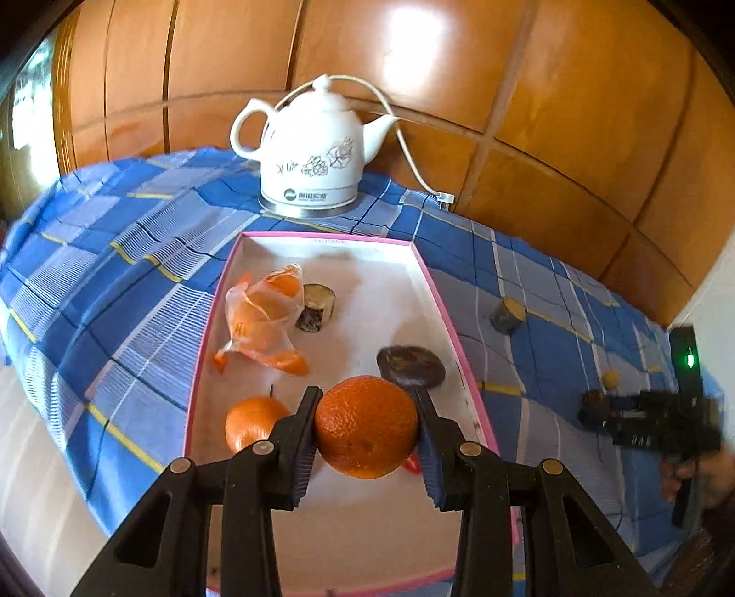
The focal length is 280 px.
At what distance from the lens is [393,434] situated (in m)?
0.09

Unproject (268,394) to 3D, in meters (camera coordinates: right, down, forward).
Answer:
(-0.067, 0.051, 0.184)

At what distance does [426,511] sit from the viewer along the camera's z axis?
0.15m

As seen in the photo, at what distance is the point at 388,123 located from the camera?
319mm

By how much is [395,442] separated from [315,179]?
12.88 inches

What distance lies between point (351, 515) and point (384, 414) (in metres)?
0.10

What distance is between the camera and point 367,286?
0.28m

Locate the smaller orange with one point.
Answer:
(251, 423)

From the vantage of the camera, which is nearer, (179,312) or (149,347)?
(149,347)

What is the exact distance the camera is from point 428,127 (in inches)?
15.91

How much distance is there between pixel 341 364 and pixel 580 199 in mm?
546

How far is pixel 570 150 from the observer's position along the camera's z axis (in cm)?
33.9

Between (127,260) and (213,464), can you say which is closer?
(213,464)

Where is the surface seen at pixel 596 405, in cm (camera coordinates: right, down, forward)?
(24.6, 9.0, 21.4)

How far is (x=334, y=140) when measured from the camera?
0.968 feet

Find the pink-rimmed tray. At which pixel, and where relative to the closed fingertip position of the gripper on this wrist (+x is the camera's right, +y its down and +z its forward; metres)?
[438, 305], offset (0.064, -0.048, 0.110)

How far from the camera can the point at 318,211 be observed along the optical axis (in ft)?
1.19

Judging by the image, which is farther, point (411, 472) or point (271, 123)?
point (271, 123)

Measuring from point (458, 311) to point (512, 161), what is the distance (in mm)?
345
